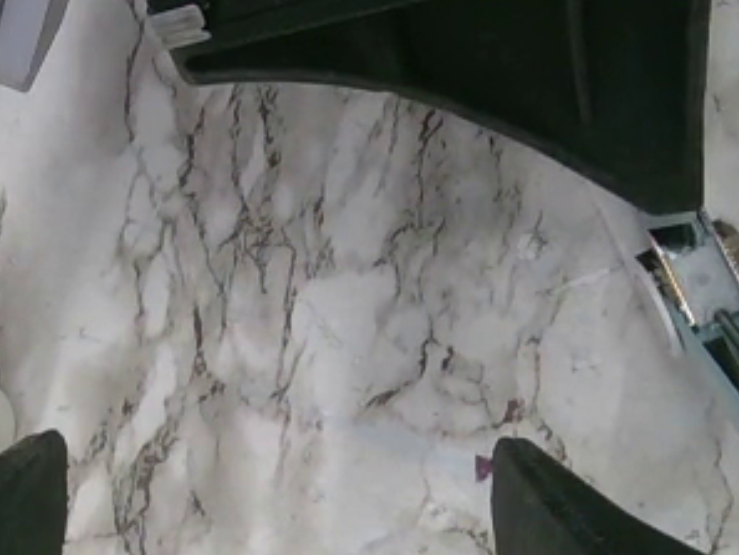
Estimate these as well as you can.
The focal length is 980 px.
### Depth of the spot at pixel (406, 48) from the viewer?
7.7 inches

### Less than 5 inches from the camera: is that where the spot at pixel (277, 275) is? Yes or no?
no

### Depth-wise, which is further back, the spot at pixel (583, 1) or the spot at pixel (294, 250)?
the spot at pixel (294, 250)

